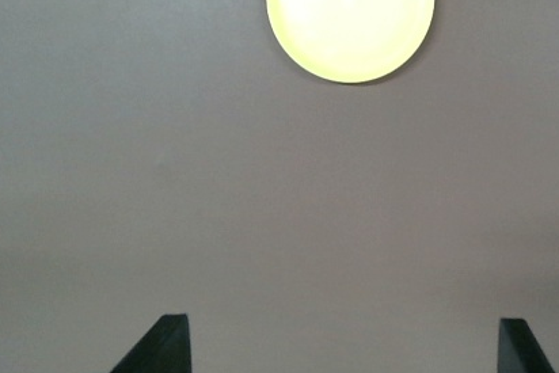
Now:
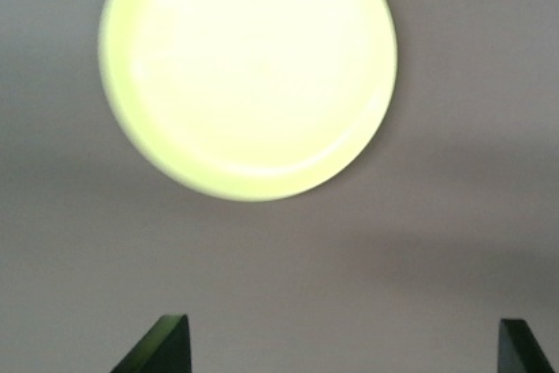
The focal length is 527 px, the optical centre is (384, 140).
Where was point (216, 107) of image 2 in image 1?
[331, 33]
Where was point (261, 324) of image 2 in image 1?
[373, 170]
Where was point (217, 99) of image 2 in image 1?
[332, 28]
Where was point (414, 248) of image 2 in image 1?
[463, 106]
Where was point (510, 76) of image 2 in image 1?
out of view
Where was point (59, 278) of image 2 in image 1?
[247, 156]
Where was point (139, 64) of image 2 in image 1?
[285, 14]
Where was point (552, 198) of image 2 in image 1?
[545, 60]
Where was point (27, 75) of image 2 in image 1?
[221, 32]
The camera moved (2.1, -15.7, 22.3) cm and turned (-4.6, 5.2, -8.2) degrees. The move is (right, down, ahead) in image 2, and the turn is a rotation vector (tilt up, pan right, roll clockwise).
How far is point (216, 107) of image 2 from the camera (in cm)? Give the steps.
In image 1: (331, 33)
Lens distortion: small
With the camera's turn undone = (331, 33) rotated by (4.6, -5.2, 8.2) degrees = (300, -24)
Disparity in y = -24 - 107 = -131 px
Pixels from centre = -24 - 140 = -164 px
Depth = (focal length * move down - pixels from centre * move ahead) / disparity = (527 * (-15.7) - (-164) * 22.3) / (-131) = (-8273.9 - (-3657.2)) / (-131) = -4616.7 / (-131) = 35.2 cm
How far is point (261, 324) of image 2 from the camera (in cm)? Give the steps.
In image 1: (373, 170)
Lens distortion: small
With the camera's turn undone = (373, 170) rotated by (4.6, -5.2, 8.2) degrees = (324, 123)
Disparity in y = 123 - 324 = -201 px
Pixels from centre = 123 - 140 = -17 px
Depth = (focal length * move down - pixels from centre * move ahead) / disparity = (527 * (-15.7) - (-17) * 22.3) / (-201) = (-8273.9 - (-379.1)) / (-201) = -7894.8 / (-201) = 39.3 cm
